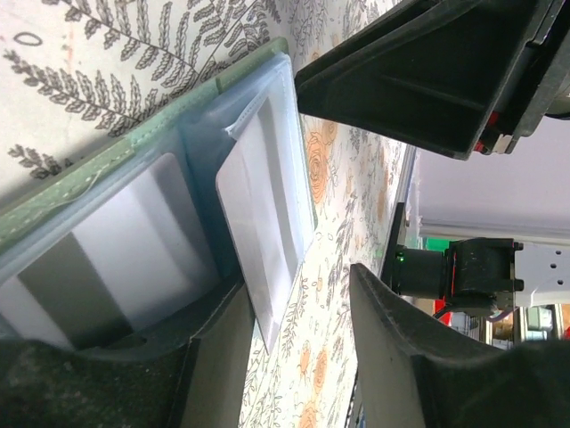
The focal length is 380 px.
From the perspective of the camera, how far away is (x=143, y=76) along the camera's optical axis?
0.351ft

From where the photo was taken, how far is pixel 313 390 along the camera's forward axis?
254mm

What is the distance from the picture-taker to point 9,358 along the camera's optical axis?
0.111 ft

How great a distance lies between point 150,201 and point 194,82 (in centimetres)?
4.5

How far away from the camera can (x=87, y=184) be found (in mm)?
91

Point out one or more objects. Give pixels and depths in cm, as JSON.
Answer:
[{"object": "whitish credit card", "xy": [255, 205], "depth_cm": 12.6}]

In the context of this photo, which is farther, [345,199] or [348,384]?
[348,384]

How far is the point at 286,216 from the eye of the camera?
0.15m

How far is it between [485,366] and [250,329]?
10.0 cm

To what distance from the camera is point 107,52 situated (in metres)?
0.10

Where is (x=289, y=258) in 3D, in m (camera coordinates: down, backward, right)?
(0.019, -0.164, 0.002)

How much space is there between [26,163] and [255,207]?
0.208ft

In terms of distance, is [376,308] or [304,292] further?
[304,292]

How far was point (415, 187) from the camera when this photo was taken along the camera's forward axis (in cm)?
70.7

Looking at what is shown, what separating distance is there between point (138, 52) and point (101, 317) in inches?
2.71

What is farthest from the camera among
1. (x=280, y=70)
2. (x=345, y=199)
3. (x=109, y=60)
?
(x=345, y=199)

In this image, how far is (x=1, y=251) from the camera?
7.3cm

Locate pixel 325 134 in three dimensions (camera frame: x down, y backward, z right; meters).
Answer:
(-0.051, -0.244, 0.026)
